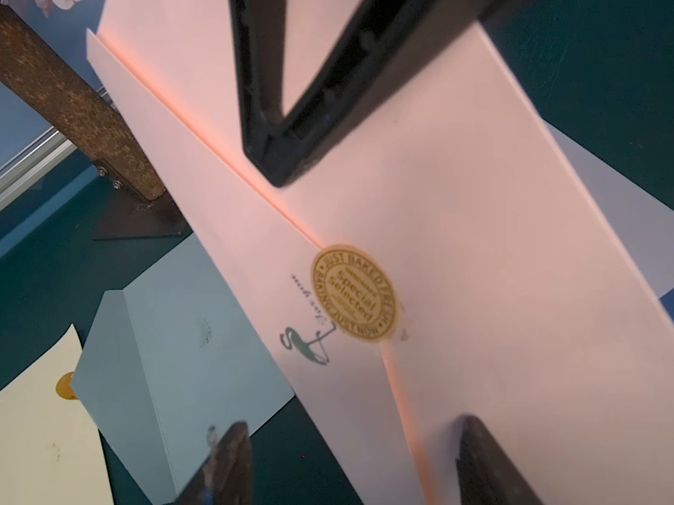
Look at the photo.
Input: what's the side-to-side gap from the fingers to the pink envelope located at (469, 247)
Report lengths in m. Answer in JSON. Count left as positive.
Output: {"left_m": -0.024}
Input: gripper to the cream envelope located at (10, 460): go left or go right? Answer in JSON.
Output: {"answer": "left"}
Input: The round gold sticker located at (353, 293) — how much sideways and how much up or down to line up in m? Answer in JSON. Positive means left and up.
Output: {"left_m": 0.000, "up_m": 0.018}
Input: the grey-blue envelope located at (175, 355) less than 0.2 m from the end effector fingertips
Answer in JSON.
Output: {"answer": false}
